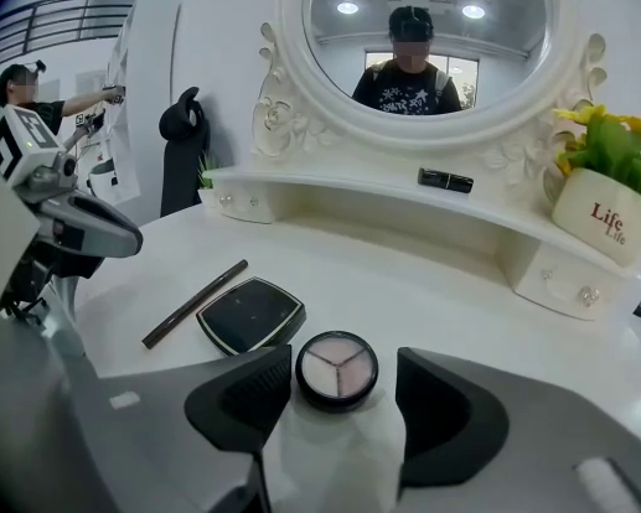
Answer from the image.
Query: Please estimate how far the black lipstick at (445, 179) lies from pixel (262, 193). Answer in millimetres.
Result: about 276 millimetres
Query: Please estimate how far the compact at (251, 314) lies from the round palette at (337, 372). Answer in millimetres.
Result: about 75 millimetres
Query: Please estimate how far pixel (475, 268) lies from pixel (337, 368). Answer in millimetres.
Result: about 234 millimetres
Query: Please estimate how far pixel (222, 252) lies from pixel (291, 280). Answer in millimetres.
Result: about 124 millimetres
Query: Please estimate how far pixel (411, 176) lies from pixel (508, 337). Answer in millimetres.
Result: about 257 millimetres
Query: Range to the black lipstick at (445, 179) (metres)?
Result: about 0.197 metres
